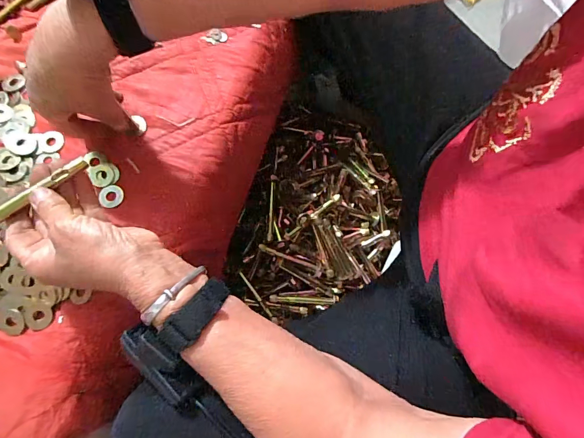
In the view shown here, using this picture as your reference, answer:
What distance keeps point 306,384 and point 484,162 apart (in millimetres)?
207

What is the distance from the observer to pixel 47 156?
370 mm

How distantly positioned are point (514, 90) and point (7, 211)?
0.389m

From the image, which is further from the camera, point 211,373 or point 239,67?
point 239,67

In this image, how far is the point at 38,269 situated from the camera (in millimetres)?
262

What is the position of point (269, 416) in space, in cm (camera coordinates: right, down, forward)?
(-1.5, 13.5, 24.1)

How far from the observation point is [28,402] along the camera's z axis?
313mm

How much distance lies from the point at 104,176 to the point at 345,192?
1.209 feet

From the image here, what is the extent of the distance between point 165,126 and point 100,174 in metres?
0.084

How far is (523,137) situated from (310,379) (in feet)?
0.710

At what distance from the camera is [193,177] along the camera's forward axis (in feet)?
1.219

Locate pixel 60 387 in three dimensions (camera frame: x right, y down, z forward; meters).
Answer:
(-0.208, 0.152, 0.316)

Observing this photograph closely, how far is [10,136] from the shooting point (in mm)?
368

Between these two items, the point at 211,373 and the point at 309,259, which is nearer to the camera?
the point at 211,373

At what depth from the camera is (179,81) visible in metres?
0.397

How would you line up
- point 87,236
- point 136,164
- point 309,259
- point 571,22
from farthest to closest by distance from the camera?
1. point 309,259
2. point 136,164
3. point 87,236
4. point 571,22

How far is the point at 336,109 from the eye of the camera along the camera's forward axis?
73.4 cm

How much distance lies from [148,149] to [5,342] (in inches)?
8.97

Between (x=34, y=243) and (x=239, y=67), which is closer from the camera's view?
(x=34, y=243)

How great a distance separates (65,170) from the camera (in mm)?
298

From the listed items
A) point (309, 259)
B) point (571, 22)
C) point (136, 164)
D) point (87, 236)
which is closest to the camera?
point (571, 22)

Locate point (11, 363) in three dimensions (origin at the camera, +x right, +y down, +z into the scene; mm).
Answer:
(-258, 134, 324)

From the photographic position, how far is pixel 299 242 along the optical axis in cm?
57.3
